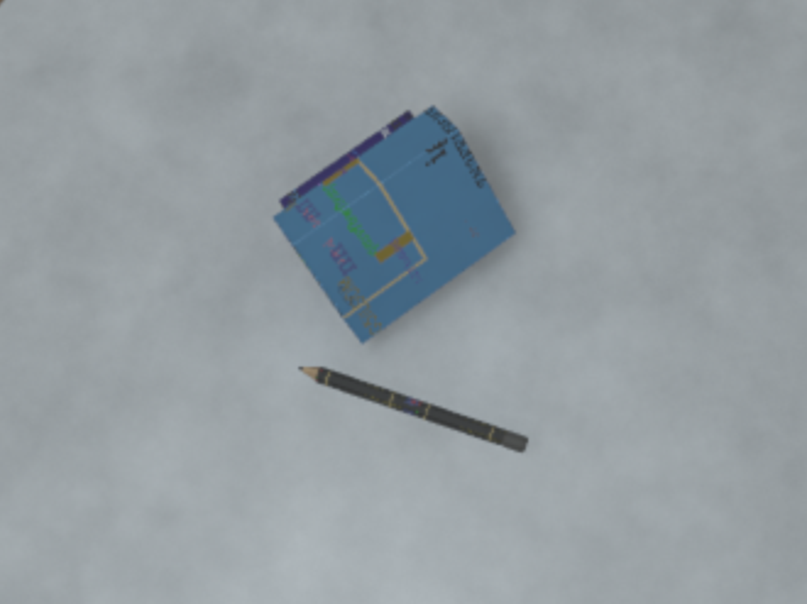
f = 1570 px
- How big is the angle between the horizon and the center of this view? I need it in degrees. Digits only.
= 77
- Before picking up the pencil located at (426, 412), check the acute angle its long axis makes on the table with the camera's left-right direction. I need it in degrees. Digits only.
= 20
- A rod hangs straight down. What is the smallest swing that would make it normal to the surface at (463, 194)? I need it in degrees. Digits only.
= 52
